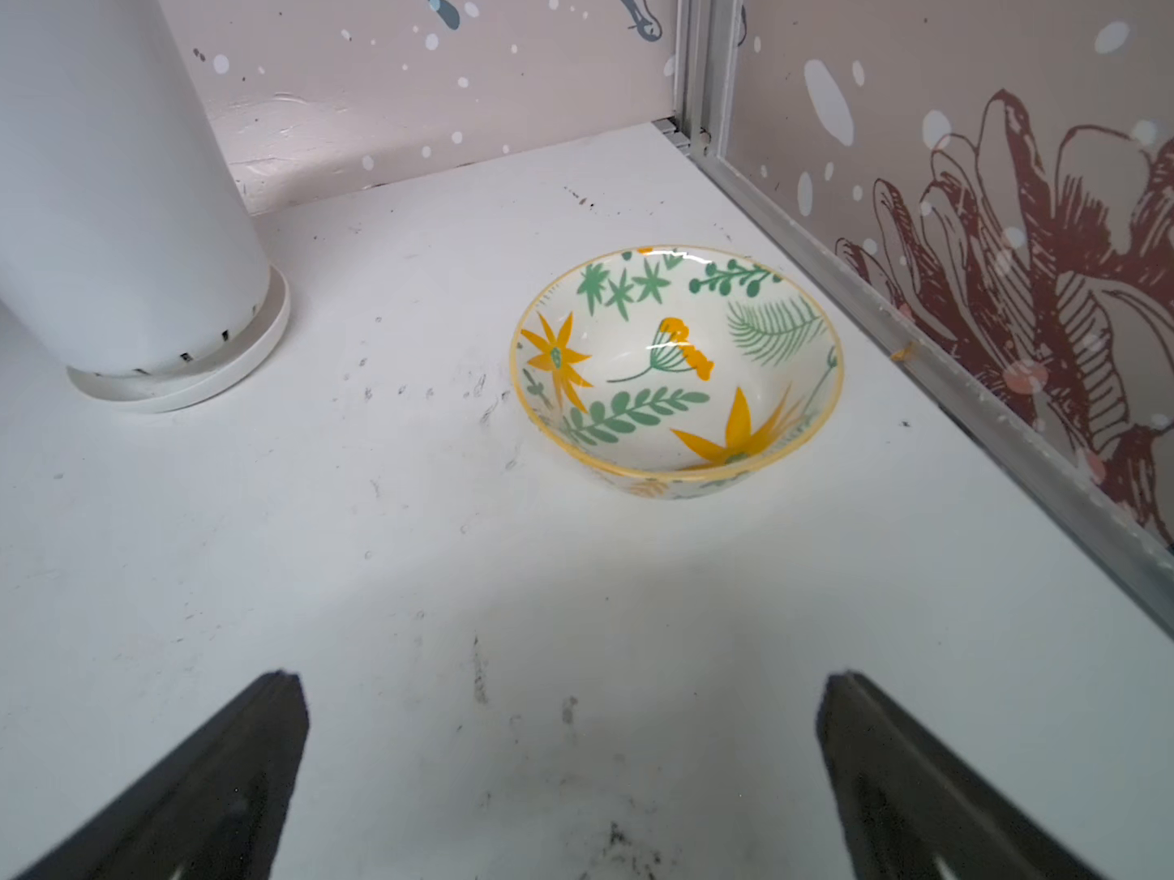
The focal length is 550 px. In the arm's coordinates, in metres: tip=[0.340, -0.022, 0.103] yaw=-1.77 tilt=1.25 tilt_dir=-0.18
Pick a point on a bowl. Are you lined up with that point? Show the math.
Bowl: at (674, 351)
Spot straight below the gripper: (580, 813)
Offset right in the picture ≈ 0.049 m
Offset up in the picture ≈ 0.165 m
Picture right, in the arm's axes = (cos(yaw), sin(yaw)) = (cos(-1.77), sin(-1.77)) = (-0.198, -0.980)
Picture up, in the arm's axes = (-sin(yaw), cos(yaw)) = (0.980, -0.198)
Move = offset right * picture right + offset up * picture up = 0.049 * (-0.198, -0.980) + 0.165 * (0.980, -0.198) = (0.152, -0.081) m
Target = tip + move = (0.340, -0.022) + (0.152, -0.081) = (0.492, -0.103) m
Distance to move = sqrt(0.152^2 + (-0.081)^2) = 0.172 m
Lined up (within 0.02 m)? 0.172 >= 0.02, so no
